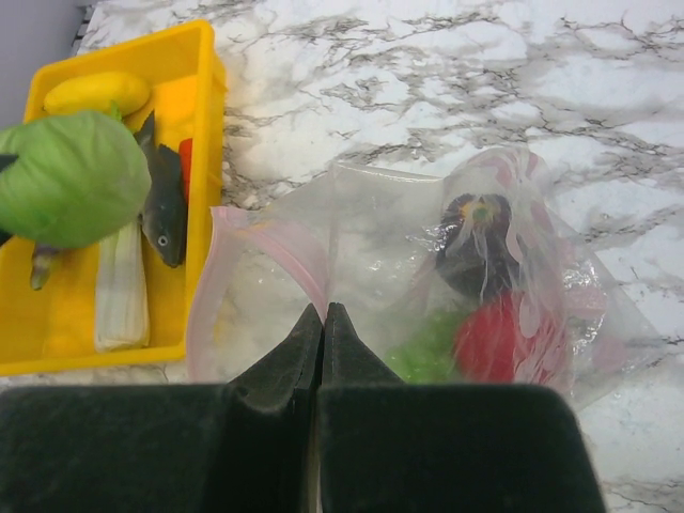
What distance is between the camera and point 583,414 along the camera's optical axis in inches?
12.48

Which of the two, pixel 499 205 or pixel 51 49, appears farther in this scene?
pixel 51 49

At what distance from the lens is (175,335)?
424 mm

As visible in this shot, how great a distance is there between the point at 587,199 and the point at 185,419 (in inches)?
15.87

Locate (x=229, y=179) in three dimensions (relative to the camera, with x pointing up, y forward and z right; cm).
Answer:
(8.9, 46.7, -12.9)

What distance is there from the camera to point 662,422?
30.3 cm

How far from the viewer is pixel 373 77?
457 millimetres

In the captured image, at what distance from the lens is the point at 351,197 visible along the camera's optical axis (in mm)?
436

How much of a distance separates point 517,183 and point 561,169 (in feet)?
0.128

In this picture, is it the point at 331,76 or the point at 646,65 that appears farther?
the point at 331,76

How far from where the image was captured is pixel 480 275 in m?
0.375

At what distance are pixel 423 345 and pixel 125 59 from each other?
47.4cm

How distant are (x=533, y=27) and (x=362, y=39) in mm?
181

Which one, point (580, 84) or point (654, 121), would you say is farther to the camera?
point (580, 84)

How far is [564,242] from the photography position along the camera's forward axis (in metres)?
0.353

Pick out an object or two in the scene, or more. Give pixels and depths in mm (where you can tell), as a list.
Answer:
- green-white leek [120,294]: 407 mm
- zip-top bag [375,246]: 418 mm
- purple aubergine [476,251]: 383 mm
- grey toy fish [166,213]: 423 mm
- tray [203,97]: 429 mm
- pink zipper [267,242]

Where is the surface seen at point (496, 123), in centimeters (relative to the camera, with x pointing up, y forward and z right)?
(13.1, 40.4, 14.7)

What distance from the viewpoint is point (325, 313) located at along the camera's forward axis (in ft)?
0.447
